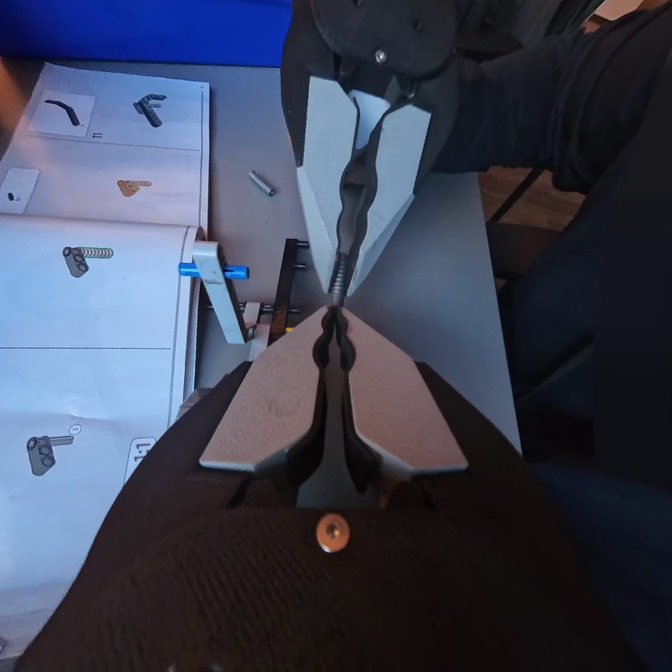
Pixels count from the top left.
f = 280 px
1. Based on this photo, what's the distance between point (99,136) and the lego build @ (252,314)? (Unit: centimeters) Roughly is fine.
Around 20 centimeters.
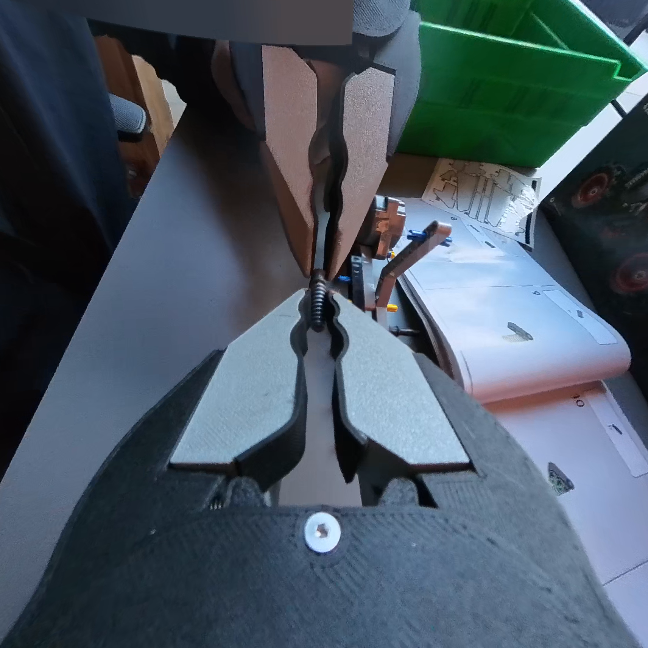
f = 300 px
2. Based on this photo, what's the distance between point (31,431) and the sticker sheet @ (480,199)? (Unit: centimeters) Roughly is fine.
Around 38 centimeters.
